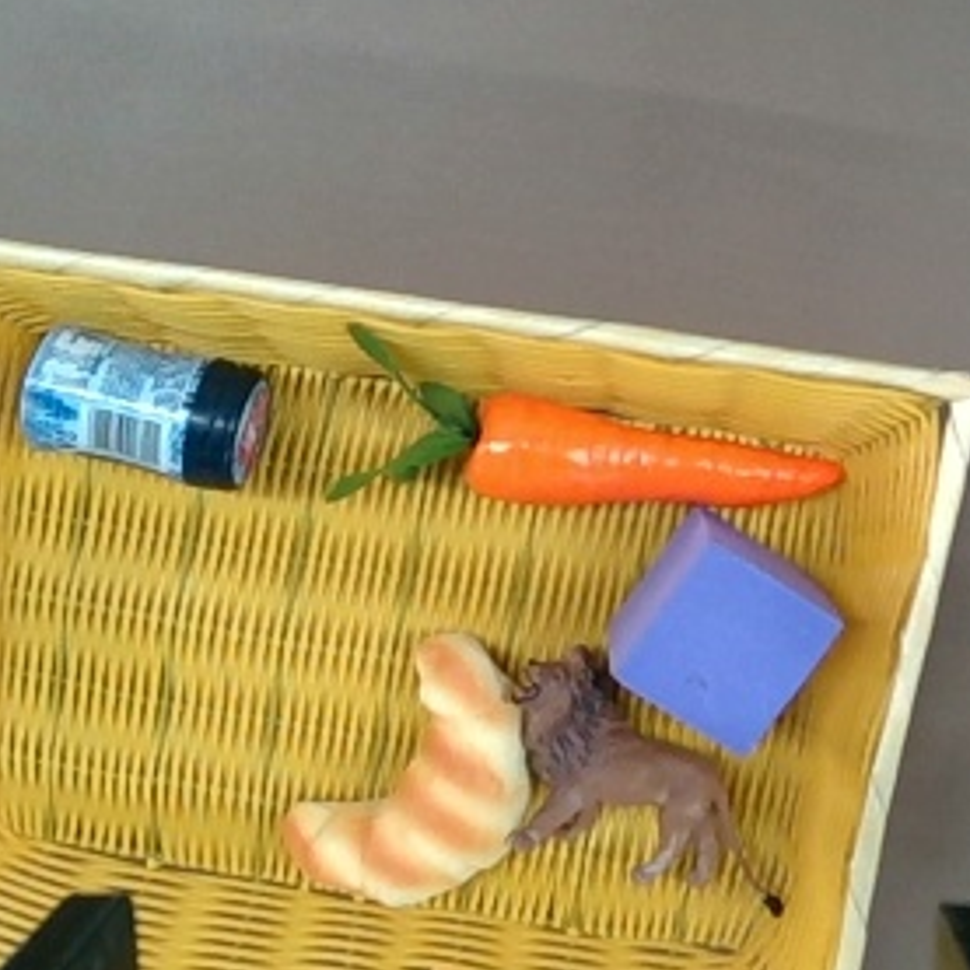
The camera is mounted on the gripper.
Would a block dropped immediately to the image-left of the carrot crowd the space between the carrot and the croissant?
yes

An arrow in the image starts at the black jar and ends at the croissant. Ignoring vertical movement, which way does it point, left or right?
right

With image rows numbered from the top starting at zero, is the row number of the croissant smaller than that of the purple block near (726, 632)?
no

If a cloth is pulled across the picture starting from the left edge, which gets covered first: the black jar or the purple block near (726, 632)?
the black jar

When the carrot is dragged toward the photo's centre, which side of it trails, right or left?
right

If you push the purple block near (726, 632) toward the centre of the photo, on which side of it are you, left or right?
right

